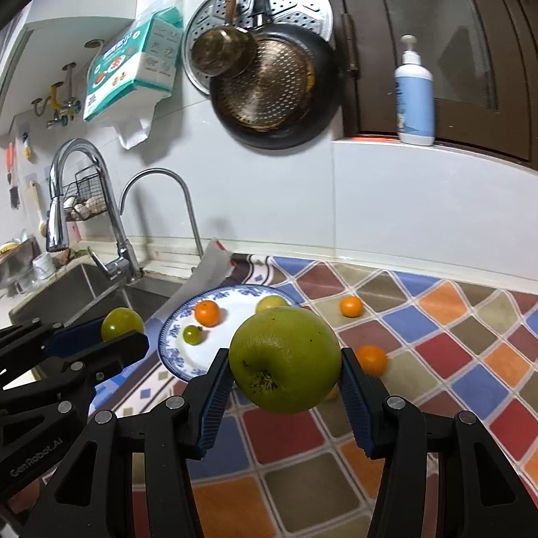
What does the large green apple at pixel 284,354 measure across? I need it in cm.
4.7 cm.
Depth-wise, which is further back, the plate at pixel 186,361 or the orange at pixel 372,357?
The plate.
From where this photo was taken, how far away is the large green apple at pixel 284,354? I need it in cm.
9.3 cm.
